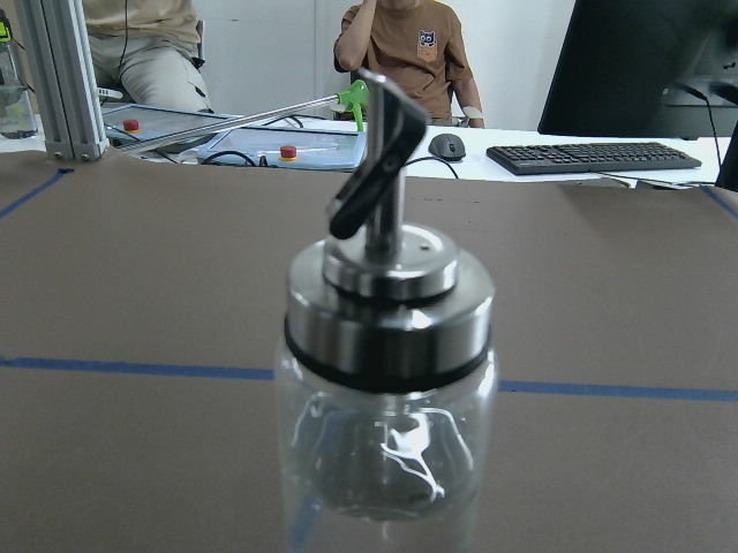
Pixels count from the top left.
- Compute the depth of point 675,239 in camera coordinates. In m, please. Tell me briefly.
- Point 675,239 is at a depth of 0.566 meters.
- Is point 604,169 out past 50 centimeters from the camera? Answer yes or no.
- yes
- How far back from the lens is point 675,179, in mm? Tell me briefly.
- Along the camera's viewing axis, point 675,179 is 1077 millimeters out.
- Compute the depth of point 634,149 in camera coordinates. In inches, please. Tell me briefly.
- Point 634,149 lies at roughly 46.5 inches from the camera.
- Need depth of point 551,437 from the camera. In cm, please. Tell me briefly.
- From the viewpoint of this photo, point 551,437 is 31.1 centimeters away.
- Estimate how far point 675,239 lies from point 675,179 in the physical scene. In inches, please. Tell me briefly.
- The distance from point 675,179 to point 675,239 is 24.0 inches.
